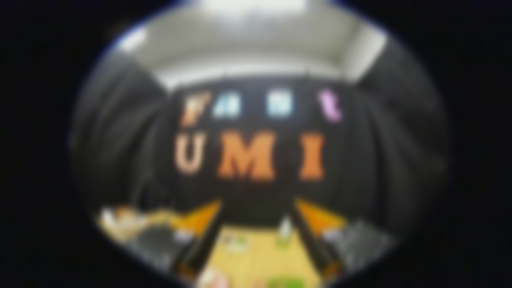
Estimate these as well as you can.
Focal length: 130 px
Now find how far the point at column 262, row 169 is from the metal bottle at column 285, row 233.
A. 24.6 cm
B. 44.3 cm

B

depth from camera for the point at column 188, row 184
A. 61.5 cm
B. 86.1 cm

B

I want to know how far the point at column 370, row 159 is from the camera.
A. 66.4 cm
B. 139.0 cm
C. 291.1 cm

A

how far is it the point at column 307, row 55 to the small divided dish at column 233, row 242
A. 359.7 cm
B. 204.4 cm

B

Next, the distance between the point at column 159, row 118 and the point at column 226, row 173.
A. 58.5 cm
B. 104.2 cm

B

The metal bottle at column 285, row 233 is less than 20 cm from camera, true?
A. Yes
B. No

B

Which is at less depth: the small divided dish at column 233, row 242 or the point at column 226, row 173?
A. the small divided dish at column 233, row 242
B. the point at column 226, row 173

A

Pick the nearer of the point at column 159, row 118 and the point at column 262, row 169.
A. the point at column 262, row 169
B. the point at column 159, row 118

A

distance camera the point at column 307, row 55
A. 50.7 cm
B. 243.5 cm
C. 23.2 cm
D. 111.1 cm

D

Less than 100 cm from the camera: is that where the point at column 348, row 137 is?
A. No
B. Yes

B

